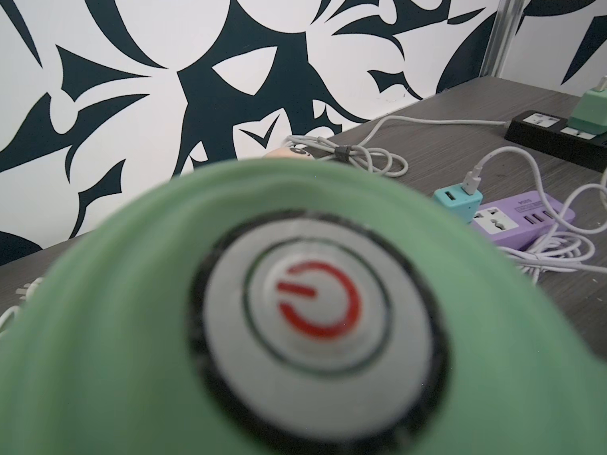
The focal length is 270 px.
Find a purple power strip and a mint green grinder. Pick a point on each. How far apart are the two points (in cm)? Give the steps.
Purple power strip: pixel (511, 220), depth ~ 29.7 cm
Mint green grinder: pixel (367, 372), depth ~ 9.5 cm
Gap in the image plane ~ 23.5 cm
Depth gap = 29.7 - 9.5 = 20.2 cm
Total distance = sqrt(gap in the image plane**2 + depth gap**2) = sqrt(23.5**2 + 20.2**2) = 31.0 cm
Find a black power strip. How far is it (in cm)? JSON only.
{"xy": [540, 130], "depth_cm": 40.7}
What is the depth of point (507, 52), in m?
0.621
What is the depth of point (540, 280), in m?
0.275
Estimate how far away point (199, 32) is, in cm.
40.9
